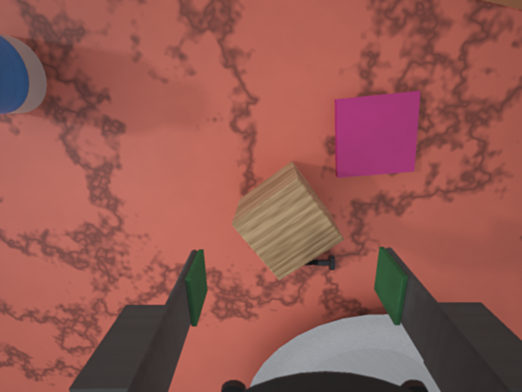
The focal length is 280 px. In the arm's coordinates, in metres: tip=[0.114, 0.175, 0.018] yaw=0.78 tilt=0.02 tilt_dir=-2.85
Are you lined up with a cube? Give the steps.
Cube: pixel (285, 222)
Spot straight below the gripper: (285, 226)
Error right in the image ≈ 0.000 m
Error up in the image ≈ 0.003 m
Image right, in the arm's axes = (cos(yaw), sin(yaw)) = (cos(0.78), sin(0.78)) = (0.711, 0.703)
Image up, in the arm's axes = (-sin(yaw), cos(yaw)) = (-0.703, 0.711)
Move = error right × image right + error up × image up = 0.000 × (0.711, 0.703) + 0.003 × (-0.703, 0.711) = (-0.002, 0.002) m
Goal = tip + move = (0.114, 0.175) + (-0.002, 0.002) = (0.112, 0.177) m
Length of the move = √((-0.002)² + 0.002²) = 0.003 m
Lined up (within 0.02 m)? 0.003 < 0.02, so yes
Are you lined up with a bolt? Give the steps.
Bolt: pixel (324, 262)
Spot straight below the gripper: (285, 226)
Error right in the image ≈ 0.034 m
Error up in the image ≈ -0.050 m
Image right, in the arm's axes = (cos(yaw), sin(yaw)) = (cos(0.78), sin(0.78)) = (0.711, 0.703)
Image up, in the arm's axes = (-sin(yaw), cos(yaw)) = (-0.703, 0.711)
Move = error right × image right + error up × image up = 0.034 × (0.711, 0.703) + (-0.050) × (-0.703, 0.711) = (0.059, -0.012) m
Goal = tip + move = (0.114, 0.175) + (0.059, -0.012) = (0.173, 0.163) m
Length of the move = √(0.059² + (-0.012)²) = 0.060 m
Lined up (within 0.02 m)? 0.060 ≥ 0.02, so no
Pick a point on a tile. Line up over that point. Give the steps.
Tile: pixel (376, 134)
Spot straight below the gripper: (285, 226)
Error right in the image ≈ 0.064 m
Error up in the image ≈ 0.049 m
Image right, in the arm's axes = (cos(yaw), sin(yaw)) = (cos(0.78), sin(0.78)) = (0.711, 0.703)
Image up, in the arm's axes = (-sin(yaw), cos(yaw)) = (-0.703, 0.711)
Move = error right × image right + error up × image up = 0.064 × (0.711, 0.703) + 0.049 × (-0.703, 0.711) = (0.011, 0.080) m
Goal = tip + move = (0.114, 0.175) + (0.011, 0.080) = (0.125, 0.255) m
Length of the move = √(0.011² + 0.080²) = 0.081 m
Already lined up (within 0.02 m)? 0.081 ≥ 0.02, so no
